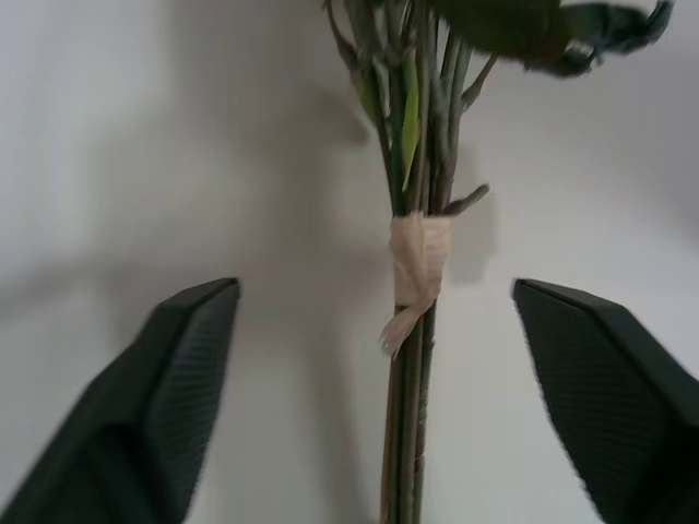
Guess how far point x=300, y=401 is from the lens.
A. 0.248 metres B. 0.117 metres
B

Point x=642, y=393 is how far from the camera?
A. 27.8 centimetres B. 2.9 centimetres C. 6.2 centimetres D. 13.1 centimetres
C

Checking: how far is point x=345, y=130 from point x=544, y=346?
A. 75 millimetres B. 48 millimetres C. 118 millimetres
A

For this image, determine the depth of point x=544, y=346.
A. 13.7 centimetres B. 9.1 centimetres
B

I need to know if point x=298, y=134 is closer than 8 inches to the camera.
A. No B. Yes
B

